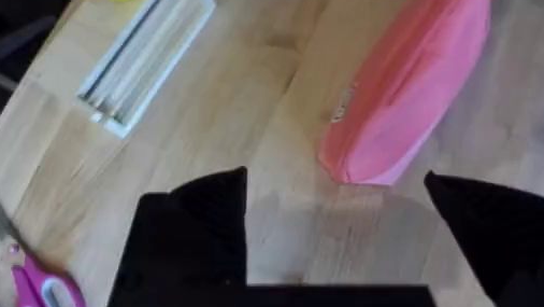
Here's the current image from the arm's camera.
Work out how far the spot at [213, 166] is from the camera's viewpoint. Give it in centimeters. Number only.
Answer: 39.4
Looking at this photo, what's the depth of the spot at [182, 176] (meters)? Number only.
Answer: 0.397
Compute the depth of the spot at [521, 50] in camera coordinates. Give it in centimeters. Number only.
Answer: 37.2
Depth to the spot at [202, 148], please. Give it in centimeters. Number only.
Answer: 40.0
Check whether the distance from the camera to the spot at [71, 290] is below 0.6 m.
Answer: Yes.
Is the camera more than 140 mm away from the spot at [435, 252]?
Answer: Yes.
